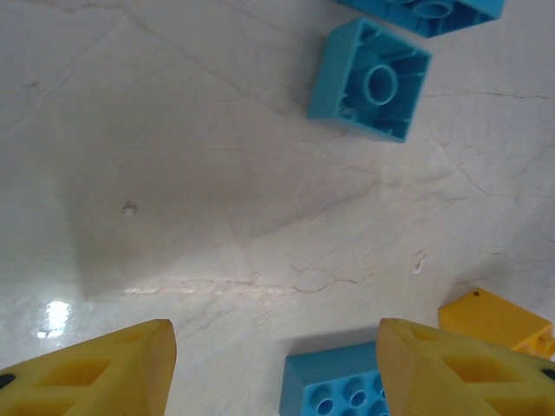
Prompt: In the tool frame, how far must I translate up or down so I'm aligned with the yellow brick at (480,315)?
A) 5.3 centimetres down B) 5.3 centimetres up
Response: A

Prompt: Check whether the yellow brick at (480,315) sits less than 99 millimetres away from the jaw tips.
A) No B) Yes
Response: A

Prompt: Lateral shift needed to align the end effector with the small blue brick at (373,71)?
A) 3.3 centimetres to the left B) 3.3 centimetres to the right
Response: B

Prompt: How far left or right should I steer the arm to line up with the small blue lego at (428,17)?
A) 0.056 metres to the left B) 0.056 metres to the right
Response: B

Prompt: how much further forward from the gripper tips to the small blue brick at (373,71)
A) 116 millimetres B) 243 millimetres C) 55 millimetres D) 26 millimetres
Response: C

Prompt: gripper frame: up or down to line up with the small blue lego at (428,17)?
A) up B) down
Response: A

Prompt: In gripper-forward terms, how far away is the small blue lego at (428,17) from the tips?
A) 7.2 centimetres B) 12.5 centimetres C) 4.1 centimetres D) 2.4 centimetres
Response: A

